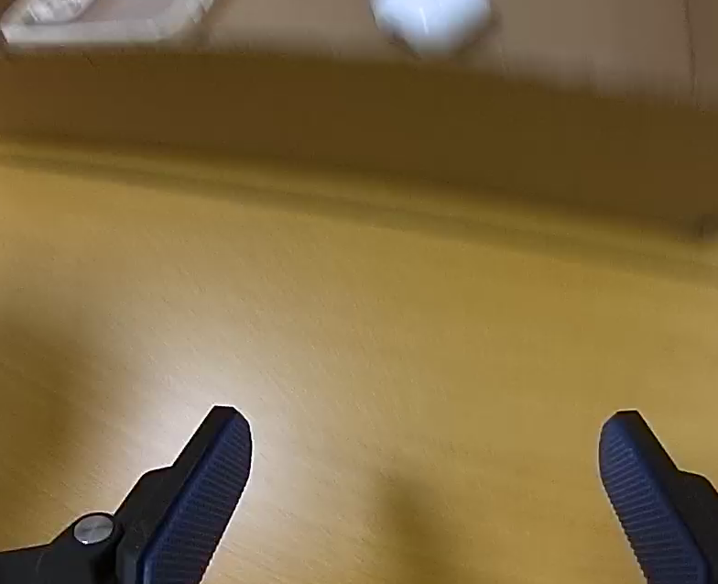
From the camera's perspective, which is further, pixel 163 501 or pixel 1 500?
pixel 1 500

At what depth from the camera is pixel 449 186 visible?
19.5 cm

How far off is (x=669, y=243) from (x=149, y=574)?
0.587 ft

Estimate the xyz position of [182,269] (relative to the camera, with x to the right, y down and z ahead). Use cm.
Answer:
(-6.6, -0.7, 20.5)

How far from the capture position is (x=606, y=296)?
170mm

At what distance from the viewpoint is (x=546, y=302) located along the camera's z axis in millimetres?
174

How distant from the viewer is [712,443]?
0.477 feet

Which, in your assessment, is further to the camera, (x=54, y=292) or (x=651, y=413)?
(x=54, y=292)

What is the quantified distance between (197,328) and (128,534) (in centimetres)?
12.2

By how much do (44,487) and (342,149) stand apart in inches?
6.71

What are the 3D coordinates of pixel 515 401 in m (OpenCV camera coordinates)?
(0.047, 0.034, 0.165)

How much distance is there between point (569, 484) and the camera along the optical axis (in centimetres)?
15.2

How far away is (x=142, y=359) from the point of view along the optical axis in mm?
194

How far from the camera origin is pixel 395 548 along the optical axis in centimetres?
15.5

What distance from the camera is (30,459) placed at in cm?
18.8

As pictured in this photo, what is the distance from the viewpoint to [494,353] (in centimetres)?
17.1

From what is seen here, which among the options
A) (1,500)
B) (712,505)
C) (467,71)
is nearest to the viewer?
(712,505)

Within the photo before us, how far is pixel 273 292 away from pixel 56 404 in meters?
0.100

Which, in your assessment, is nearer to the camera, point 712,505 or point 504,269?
point 712,505

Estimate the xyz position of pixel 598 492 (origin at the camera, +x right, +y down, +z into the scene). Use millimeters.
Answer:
(69, 61, 149)

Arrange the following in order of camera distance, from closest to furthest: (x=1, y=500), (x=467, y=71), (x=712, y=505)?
(x=712, y=505), (x=467, y=71), (x=1, y=500)

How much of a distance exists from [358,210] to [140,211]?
9.3 centimetres

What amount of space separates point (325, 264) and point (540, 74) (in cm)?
9.8
